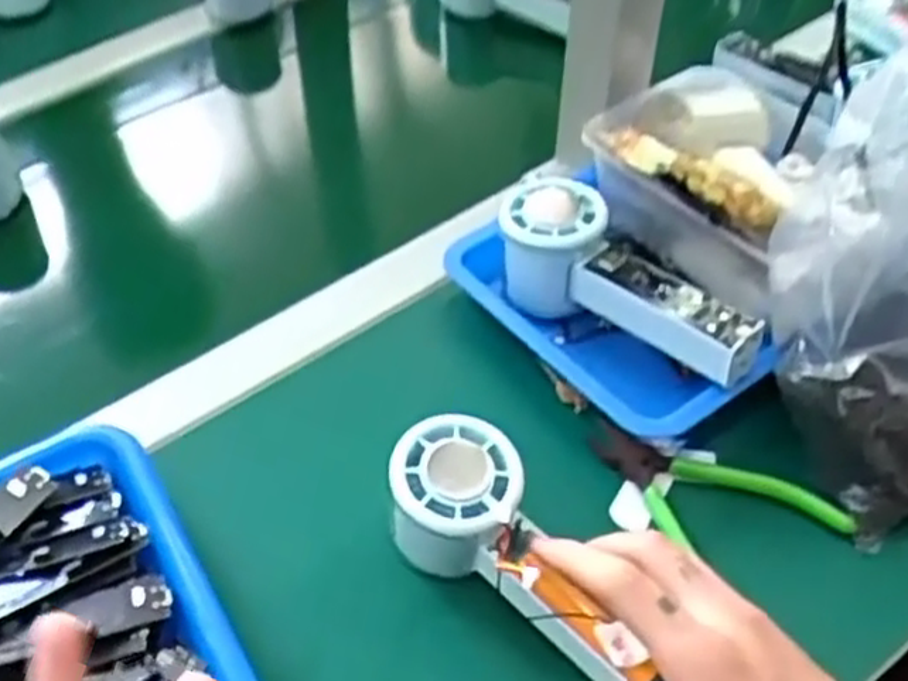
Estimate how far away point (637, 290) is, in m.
0.484
